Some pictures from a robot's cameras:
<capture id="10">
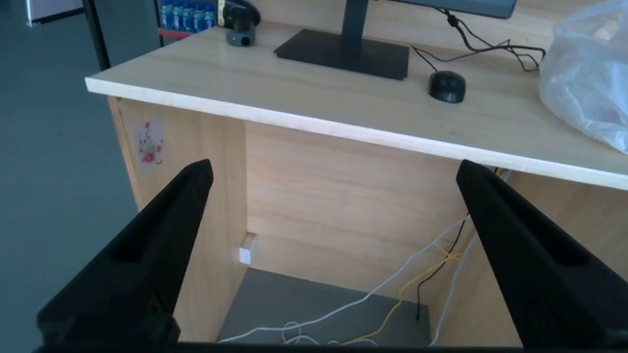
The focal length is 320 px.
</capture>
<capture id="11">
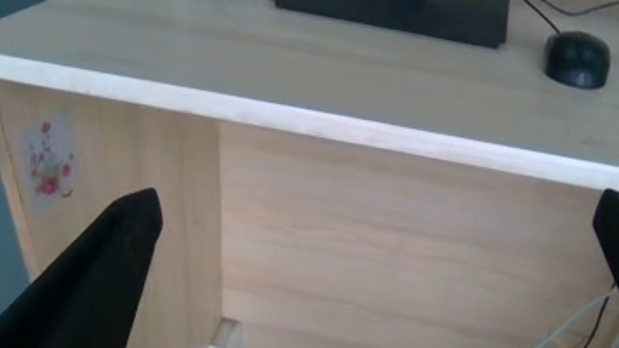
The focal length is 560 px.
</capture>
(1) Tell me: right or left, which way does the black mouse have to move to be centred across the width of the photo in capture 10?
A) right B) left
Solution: B
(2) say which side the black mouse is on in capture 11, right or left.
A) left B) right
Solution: B
